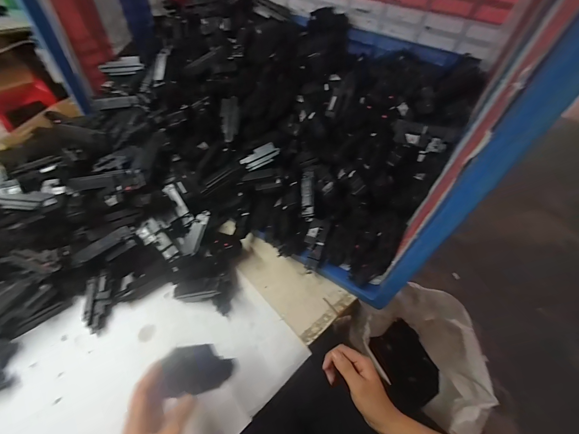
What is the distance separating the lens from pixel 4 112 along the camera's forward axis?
137.1 centimetres

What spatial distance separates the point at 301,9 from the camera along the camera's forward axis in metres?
0.612

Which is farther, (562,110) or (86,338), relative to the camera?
(86,338)

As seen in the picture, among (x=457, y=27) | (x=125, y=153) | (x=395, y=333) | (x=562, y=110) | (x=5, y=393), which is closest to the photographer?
(x=562, y=110)

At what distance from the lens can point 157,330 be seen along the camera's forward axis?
45.3 cm

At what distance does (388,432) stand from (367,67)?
60.2 cm

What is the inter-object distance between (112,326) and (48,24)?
0.598m

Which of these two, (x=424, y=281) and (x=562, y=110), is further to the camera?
(x=424, y=281)

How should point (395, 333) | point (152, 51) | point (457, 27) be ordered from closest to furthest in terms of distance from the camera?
1. point (457, 27)
2. point (152, 51)
3. point (395, 333)

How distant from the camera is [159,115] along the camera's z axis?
20.60 inches

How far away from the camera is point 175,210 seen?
507 millimetres

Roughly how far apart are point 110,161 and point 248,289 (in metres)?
0.373

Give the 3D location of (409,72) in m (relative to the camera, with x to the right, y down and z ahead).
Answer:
(0.228, -0.276, 0.514)

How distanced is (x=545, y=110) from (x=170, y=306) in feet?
1.715

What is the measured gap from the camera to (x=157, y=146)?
20.22 inches

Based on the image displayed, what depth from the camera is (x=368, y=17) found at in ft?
1.814

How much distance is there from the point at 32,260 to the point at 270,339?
41.9 centimetres

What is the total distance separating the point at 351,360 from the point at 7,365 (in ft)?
1.663

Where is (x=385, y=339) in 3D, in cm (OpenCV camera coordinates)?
(36.1, 45.9, 104.7)

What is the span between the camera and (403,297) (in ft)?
2.363

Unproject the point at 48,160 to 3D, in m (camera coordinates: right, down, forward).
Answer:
(-0.486, -0.113, 0.544)

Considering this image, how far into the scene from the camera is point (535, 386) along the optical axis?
3.089ft

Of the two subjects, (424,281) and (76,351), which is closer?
(76,351)
